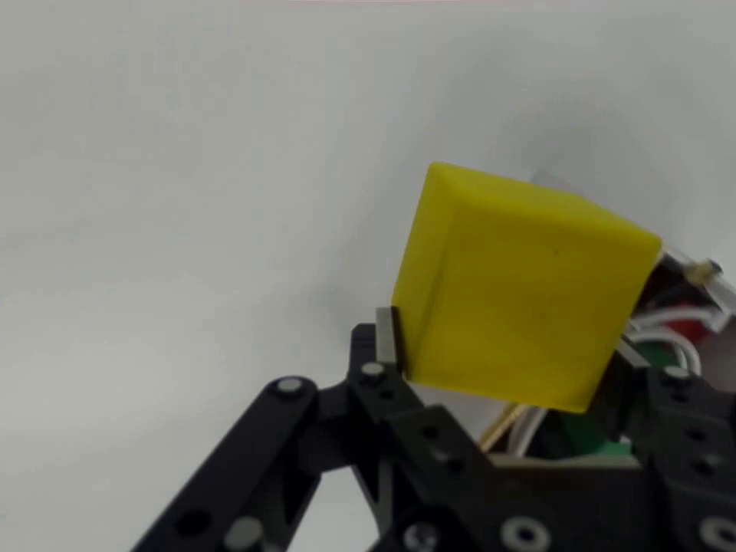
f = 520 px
- Compute the depth of the box at 727,356 in camera coordinates.
- 33.7 cm
- distance from camera to the block at 520,294?
- 13.2 cm
- What's the depth to the surface at 156,36?
- 21.5 cm
- For this image, determine the depth of the surface at 405,224.
- 29.6 cm
- The surface at 306,356 — depth?
- 32.3 cm
